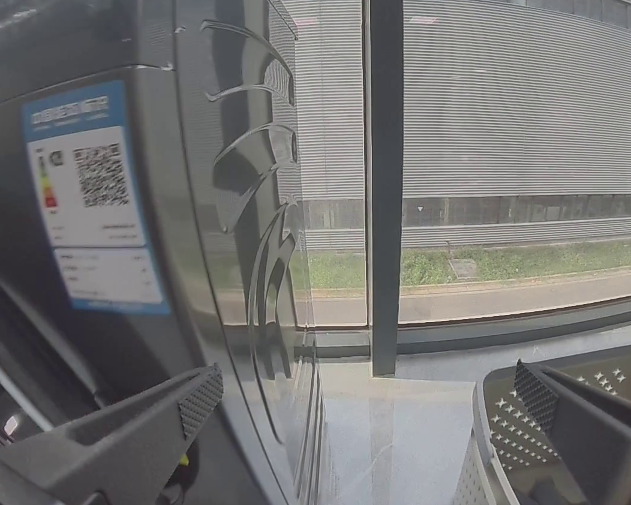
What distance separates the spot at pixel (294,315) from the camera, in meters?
I'd estimate 0.421 meters.
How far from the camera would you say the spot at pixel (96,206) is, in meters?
I'd say 0.130 meters.
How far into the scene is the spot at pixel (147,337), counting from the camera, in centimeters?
16.2 centimeters from the camera.
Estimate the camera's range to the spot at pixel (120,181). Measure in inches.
That's 4.9 inches.
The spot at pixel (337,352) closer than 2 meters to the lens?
yes
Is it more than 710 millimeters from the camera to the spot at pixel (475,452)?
no
